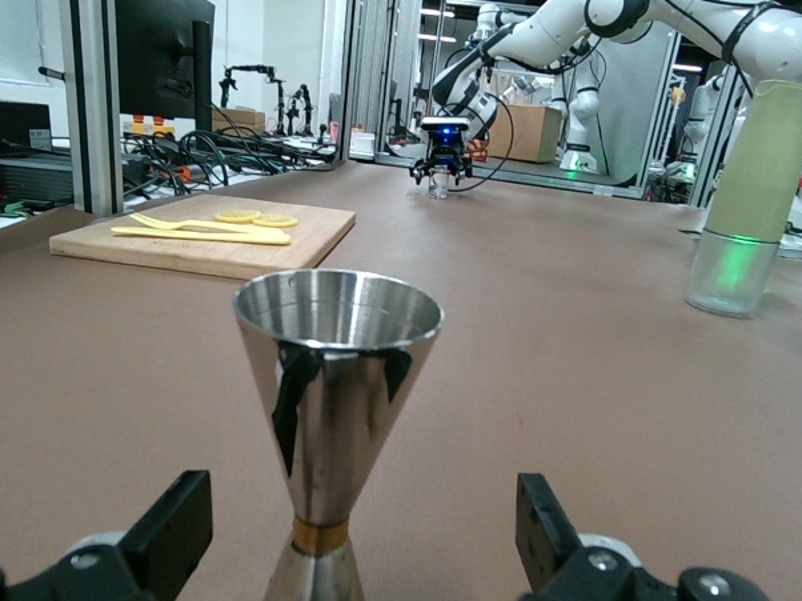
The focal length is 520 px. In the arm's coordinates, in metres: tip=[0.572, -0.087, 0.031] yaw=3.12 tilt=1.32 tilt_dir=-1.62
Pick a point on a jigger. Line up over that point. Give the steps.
Jigger: at (363, 367)
Going straight down, the gripper lands at: (357, 588)
Offset right in the image ~ -0.003 m
Offset up in the image ~ -0.045 m, after correcting for the viewing angle (in raw pixels, the point is above the landing spot)
Image right, in the arm's axes = (cos(yaw), sin(yaw)) = (cos(3.12), sin(3.12)) = (-1.000, 0.022)
Image up, in the arm's axes = (-sin(yaw), cos(yaw)) = (-0.022, -1.000)
Move = offset right * image right + offset up * image up = -0.003 * (-1.000, 0.022) + (-0.045) * (-0.022, -1.000) = (0.004, 0.045) m
Goal = tip + move = (0.572, -0.087) + (0.004, 0.045) = (0.576, -0.042) m
Length of the move = sqrt(0.004**2 + 0.045**2) = 0.045 m
Lined up already (within 0.02 m)? 0.045 >= 0.02, so no
